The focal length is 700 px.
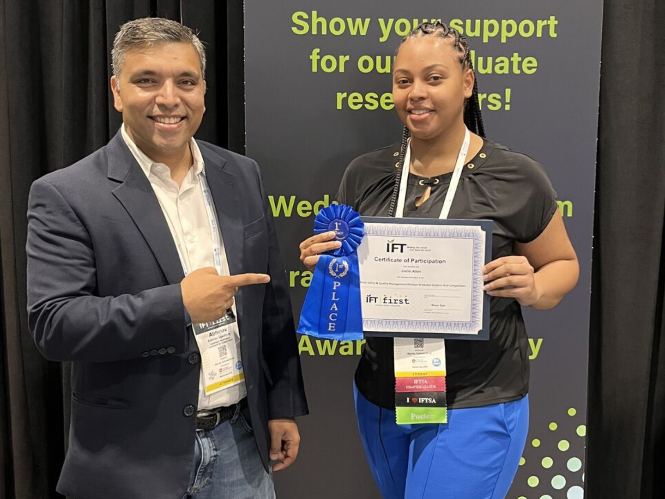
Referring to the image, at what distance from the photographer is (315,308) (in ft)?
6.00

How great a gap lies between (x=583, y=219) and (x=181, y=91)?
1.48 meters

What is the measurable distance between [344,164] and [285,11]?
0.54 metres

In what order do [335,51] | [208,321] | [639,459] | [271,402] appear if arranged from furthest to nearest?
1. [639,459]
2. [335,51]
3. [271,402]
4. [208,321]

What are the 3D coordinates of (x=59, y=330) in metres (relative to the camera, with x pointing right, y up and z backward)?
(-0.56, -0.17, -1.45)

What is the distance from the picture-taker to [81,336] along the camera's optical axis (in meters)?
1.43

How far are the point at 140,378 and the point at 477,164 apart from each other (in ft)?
3.16

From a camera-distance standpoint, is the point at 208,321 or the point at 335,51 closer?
the point at 208,321

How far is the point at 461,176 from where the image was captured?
5.80ft

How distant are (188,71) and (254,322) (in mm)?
609

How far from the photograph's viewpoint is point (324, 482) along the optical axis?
2523mm

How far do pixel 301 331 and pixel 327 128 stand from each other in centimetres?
84

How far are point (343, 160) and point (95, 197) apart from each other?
3.42 feet

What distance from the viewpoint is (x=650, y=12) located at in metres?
2.65

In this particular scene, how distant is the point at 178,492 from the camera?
5.20 ft

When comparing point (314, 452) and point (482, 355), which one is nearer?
point (482, 355)

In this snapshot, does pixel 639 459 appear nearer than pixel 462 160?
No

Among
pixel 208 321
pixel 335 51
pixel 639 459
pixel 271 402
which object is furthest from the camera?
pixel 639 459

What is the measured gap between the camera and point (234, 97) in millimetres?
2680

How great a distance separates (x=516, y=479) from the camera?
2.49 meters

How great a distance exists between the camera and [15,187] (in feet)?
9.19

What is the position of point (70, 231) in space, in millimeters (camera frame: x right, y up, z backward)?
(-551, 37, -1490)

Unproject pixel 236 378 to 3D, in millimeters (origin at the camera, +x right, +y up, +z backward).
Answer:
(-229, -307, -1673)
